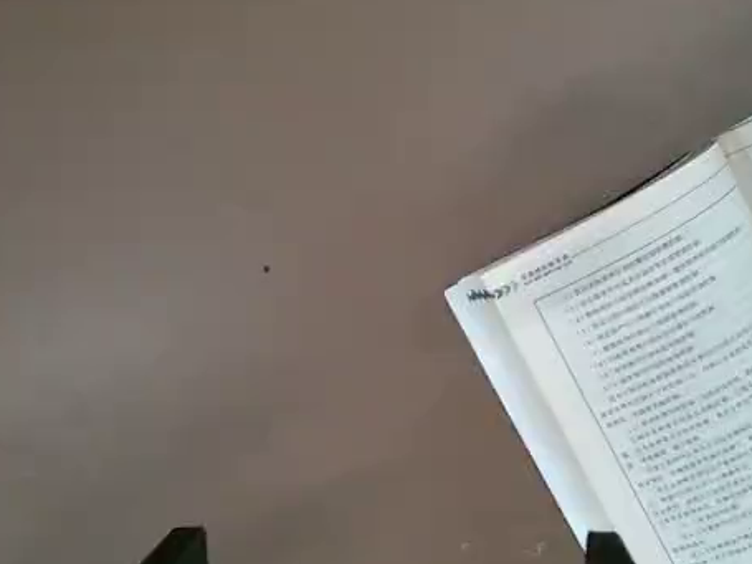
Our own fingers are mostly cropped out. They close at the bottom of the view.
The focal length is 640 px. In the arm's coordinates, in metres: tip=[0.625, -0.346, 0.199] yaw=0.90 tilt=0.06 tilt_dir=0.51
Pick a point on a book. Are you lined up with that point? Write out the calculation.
Book: pixel (719, 359)
Where the gripper would land: (405, 368)
Offset right in the picture ≈ 0.159 m
Offset up in the picture ≈ 0.011 m
Picture right, in the arm's axes = (cos(yaw), sin(yaw)) = (cos(0.90), sin(0.90)) = (0.622, 0.783)
Picture up, in the arm's axes = (-sin(yaw), cos(yaw)) = (-0.783, 0.622)
Move = offset right · picture right + offset up · picture up = 0.159 · (0.622, 0.783) + 0.011 · (-0.783, 0.622) = (0.090, 0.131) m
Goal = tip + move = (0.625, -0.346) + (0.090, 0.131) = (0.715, -0.215) m
Distance to move = √(0.090² + 0.131²) = 0.159 m
Lined up (within 0.02 m)? 0.159 ≥ 0.02, so no
